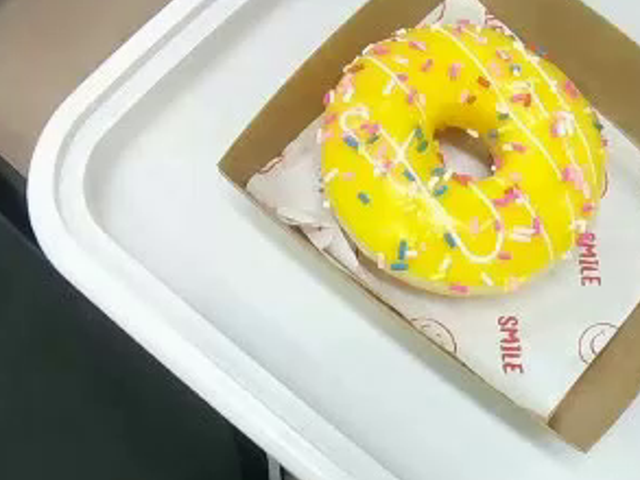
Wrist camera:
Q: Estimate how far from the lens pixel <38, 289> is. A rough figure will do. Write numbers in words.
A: Twenty-seven centimetres
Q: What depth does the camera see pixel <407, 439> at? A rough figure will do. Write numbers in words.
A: Twenty-three centimetres
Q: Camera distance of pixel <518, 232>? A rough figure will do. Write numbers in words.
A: Twenty-two centimetres
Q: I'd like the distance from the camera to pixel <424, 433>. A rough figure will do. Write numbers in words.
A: Twenty-three centimetres
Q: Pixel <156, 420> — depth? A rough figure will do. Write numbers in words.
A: Twenty-five centimetres
